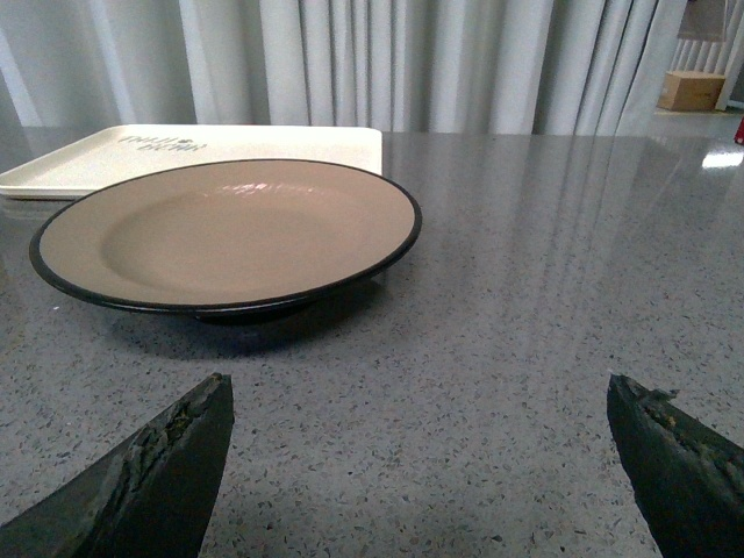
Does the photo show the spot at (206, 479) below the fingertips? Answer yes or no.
Yes
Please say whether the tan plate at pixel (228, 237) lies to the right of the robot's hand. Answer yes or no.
No
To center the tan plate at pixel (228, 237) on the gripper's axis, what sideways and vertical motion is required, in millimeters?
left: 108; down: 62
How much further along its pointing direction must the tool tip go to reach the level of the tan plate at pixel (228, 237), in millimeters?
216
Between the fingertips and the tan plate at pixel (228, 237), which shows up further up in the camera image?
The tan plate at pixel (228, 237)
